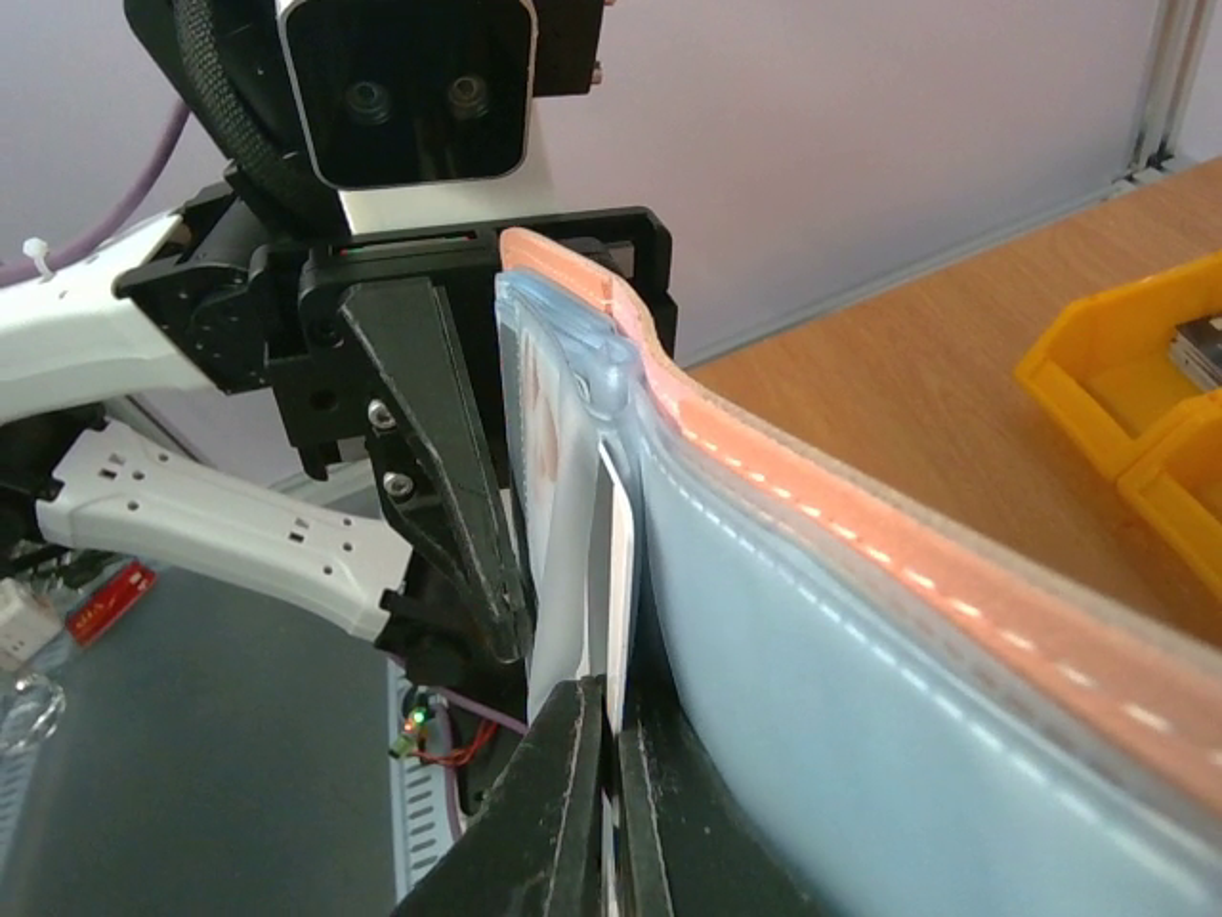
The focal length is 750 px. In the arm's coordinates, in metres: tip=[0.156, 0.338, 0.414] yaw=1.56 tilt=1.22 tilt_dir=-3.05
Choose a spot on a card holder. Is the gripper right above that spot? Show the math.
Card holder: at (898, 782)
Where the gripper would land: (610, 719)
Gap right in the picture ≈ 0.031 m
Gap up in the picture ≈ -0.017 m
Picture right, in the arm's axes = (cos(yaw), sin(yaw)) = (cos(1.56), sin(1.56)) = (0.011, 1.000)
Picture up, in the arm's axes = (-sin(yaw), cos(yaw)) = (-1.000, 0.011)
Move = gap right * picture right + gap up * picture up = 0.031 * (0.011, 1.000) + (-0.017) * (-1.000, 0.011) = (0.017, 0.031) m
Goal = tip + move = (0.156, 0.338) + (0.017, 0.031) = (0.173, 0.369) m
Distance to move = sqrt(0.017^2 + 0.031^2) = 0.035 m
Lined up (within 0.02 m)? 0.035 >= 0.02, so no
